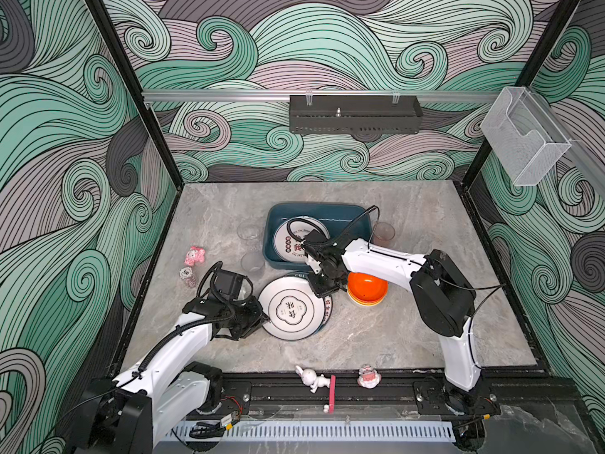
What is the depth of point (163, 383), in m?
0.465
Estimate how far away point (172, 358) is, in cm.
48.7
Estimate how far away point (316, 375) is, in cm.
76.0
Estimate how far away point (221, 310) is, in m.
0.621
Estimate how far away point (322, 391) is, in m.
0.749
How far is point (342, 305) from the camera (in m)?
0.913
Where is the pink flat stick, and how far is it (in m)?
(332, 378), 0.739 m
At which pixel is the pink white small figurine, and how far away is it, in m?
(369, 377), 0.749 m
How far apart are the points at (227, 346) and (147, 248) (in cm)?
47.2
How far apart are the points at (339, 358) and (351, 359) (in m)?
0.035
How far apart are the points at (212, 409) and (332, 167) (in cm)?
88.9
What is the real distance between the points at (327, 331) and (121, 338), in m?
0.607
